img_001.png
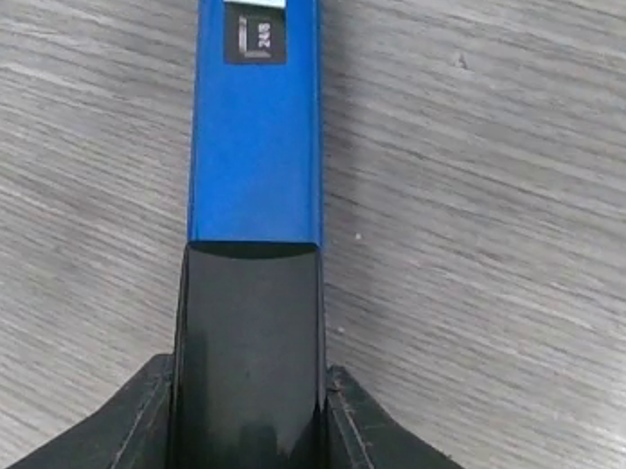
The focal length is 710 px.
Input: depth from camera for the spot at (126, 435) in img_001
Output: Measured from the camera, the spot at (126, 435) in img_001 is 0.095 meters away.
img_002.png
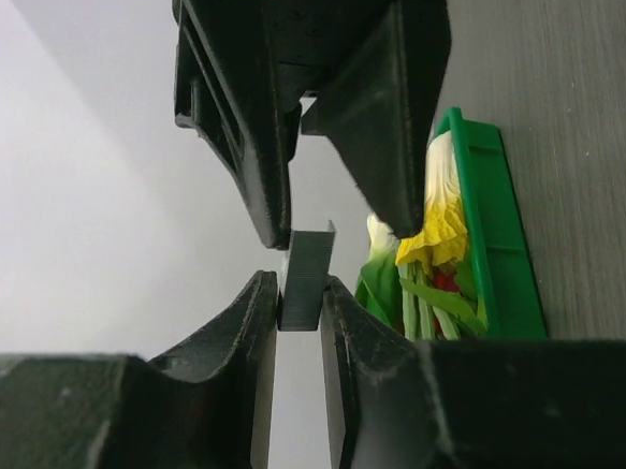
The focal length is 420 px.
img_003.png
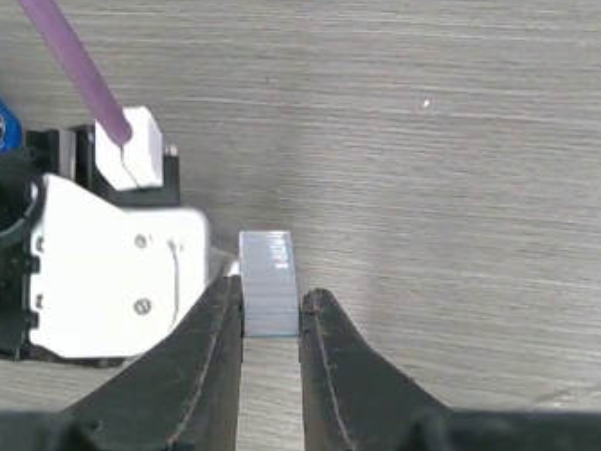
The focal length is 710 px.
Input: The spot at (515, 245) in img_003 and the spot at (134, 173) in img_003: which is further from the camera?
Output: Measured from the camera, the farther of the spot at (515, 245) in img_003 and the spot at (134, 173) in img_003 is the spot at (515, 245) in img_003.
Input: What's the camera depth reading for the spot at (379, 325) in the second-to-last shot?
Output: Relative to the camera, the spot at (379, 325) in the second-to-last shot sits at a depth of 0.095 meters.
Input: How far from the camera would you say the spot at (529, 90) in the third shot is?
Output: The spot at (529, 90) in the third shot appears at a camera distance of 0.370 meters.
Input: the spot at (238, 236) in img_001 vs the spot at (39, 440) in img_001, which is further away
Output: Of the spot at (238, 236) in img_001 and the spot at (39, 440) in img_001, the camera is farther from the spot at (39, 440) in img_001.
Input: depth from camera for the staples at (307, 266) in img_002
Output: The scene depth at the staples at (307, 266) in img_002 is 0.121 meters.
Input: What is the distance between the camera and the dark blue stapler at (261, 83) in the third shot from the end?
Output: The scene depth at the dark blue stapler at (261, 83) in the third shot from the end is 0.144 meters.
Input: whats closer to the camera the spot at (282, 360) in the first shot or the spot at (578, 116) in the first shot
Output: From the camera's viewpoint, the closer of the spot at (282, 360) in the first shot and the spot at (578, 116) in the first shot is the spot at (282, 360) in the first shot.
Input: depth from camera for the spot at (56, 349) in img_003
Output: The depth of the spot at (56, 349) in img_003 is 0.239 meters.
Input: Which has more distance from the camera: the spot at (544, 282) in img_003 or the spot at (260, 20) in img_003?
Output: Measured from the camera, the farther of the spot at (260, 20) in img_003 and the spot at (544, 282) in img_003 is the spot at (260, 20) in img_003.
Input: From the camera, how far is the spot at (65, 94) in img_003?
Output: From where the picture was taken, the spot at (65, 94) in img_003 is about 0.410 meters away.
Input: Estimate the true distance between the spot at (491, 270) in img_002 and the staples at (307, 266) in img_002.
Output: Measured in 3D, the distance from the spot at (491, 270) in img_002 to the staples at (307, 266) in img_002 is 0.312 meters.
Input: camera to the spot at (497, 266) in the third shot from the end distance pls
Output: The depth of the spot at (497, 266) in the third shot from the end is 0.185 meters.
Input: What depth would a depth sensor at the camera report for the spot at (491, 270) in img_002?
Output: Seen from the camera, the spot at (491, 270) in img_002 lies at a depth of 0.385 meters.
